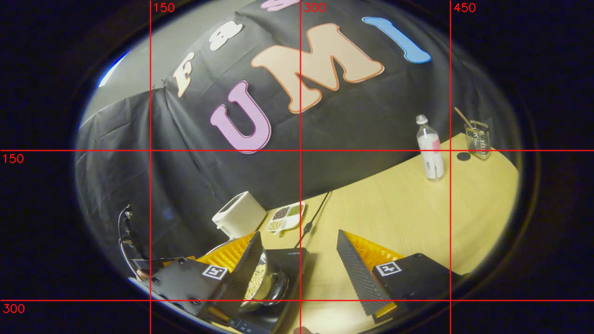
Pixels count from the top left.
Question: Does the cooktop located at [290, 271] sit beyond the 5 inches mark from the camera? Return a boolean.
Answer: true

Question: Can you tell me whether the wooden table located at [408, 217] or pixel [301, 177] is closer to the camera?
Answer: The wooden table located at [408, 217] is closer to the camera.

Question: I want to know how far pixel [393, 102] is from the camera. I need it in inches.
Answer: I'd estimate 14.2 inches.

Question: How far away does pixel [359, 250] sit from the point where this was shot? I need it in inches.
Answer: Somewhere near 3.8 inches.

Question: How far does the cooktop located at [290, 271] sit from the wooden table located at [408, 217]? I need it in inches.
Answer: About 11.5 inches.

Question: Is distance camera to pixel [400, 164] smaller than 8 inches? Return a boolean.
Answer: false

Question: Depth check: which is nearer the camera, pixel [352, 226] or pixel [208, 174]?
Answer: That would be pixel [352, 226].

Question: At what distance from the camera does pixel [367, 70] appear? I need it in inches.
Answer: Roughly 13.0 inches.

